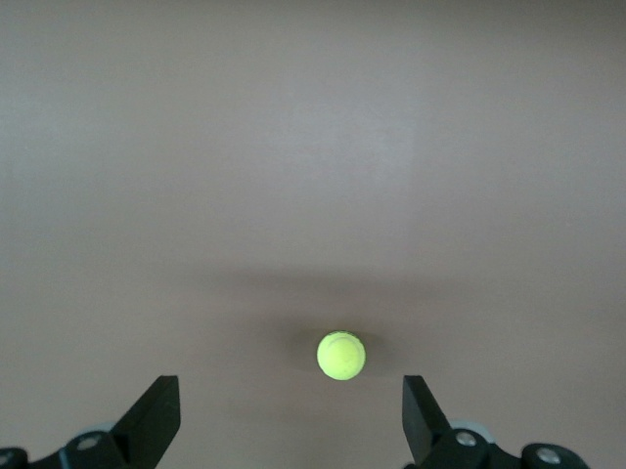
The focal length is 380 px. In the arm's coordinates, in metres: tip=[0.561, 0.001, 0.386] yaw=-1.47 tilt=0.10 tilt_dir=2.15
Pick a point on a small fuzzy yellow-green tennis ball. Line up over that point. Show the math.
Small fuzzy yellow-green tennis ball: pixel (339, 351)
Going straight down, the gripper lands at: (332, 246)
Error right in the picture ≈ 0.010 m
Error up in the picture ≈ -0.133 m
Picture right, in the arm's axes = (cos(yaw), sin(yaw)) = (cos(-1.47), sin(-1.47)) = (0.101, -0.995)
Picture up, in the arm's axes = (-sin(yaw), cos(yaw)) = (0.995, 0.101)
Move = error right × picture right + error up × picture up = 0.010 × (0.101, -0.995) + (-0.133) × (0.995, 0.101) = (-0.131, -0.023) m
Goal = tip + move = (0.561, 0.001) + (-0.131, -0.023) = (0.430, -0.022) m
Distance to move = √((-0.131)² + (-0.023)²) = 0.133 m
Lined up before the move (within 0.02 m)? 0.133 ≥ 0.02, so no
